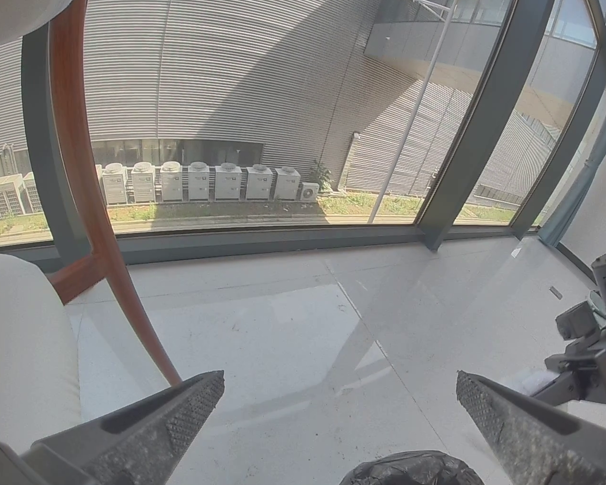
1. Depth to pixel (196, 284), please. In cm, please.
Around 73.5cm.
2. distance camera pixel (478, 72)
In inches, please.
I'd estimate 31.5in.
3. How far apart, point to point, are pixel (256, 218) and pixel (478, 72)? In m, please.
The distance is about 1.138m.
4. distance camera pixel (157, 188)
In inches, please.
I'd say 26.9in.
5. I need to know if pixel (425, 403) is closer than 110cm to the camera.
Yes.
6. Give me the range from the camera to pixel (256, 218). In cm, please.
It's roughly 88.8cm from the lens.
